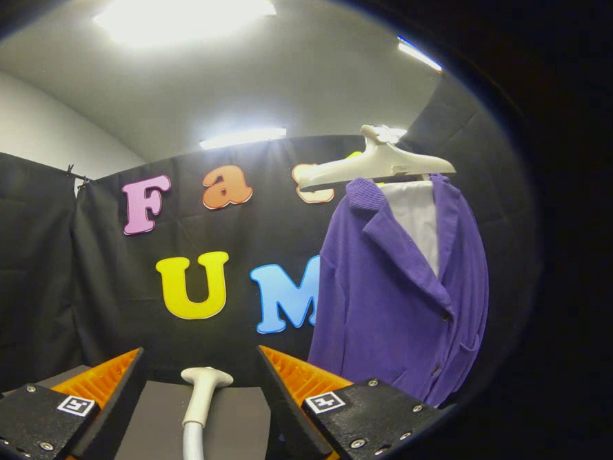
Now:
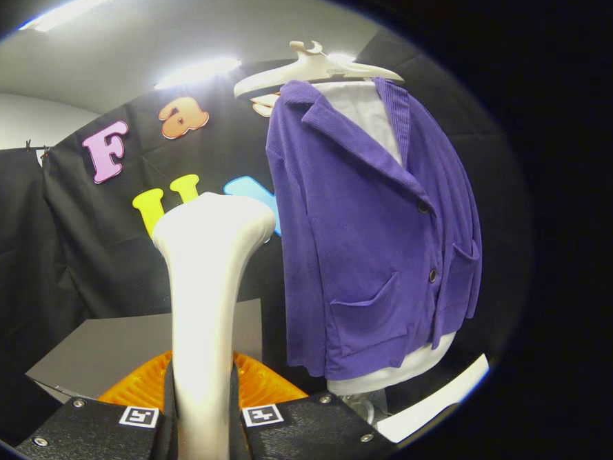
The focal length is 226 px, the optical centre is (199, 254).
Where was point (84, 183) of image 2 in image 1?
[113, 230]
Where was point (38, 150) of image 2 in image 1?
[77, 179]
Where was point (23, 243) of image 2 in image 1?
[34, 269]
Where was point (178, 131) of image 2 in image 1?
[219, 202]
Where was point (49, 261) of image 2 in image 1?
[55, 295]
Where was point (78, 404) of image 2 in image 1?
on the gripper
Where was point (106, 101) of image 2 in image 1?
[154, 148]
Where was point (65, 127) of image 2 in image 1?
[107, 162]
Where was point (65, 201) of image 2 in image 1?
[89, 241]
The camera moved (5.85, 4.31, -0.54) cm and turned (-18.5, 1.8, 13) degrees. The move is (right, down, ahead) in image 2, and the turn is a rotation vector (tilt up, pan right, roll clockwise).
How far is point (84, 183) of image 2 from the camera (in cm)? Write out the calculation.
In image 1: (113, 230)
Lens distortion: too large to triangulate
Depth ≈ 97.2 cm
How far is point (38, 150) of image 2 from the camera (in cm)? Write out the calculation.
In image 1: (77, 179)
Lens distortion: too large to triangulate
Depth ≈ 102.8 cm
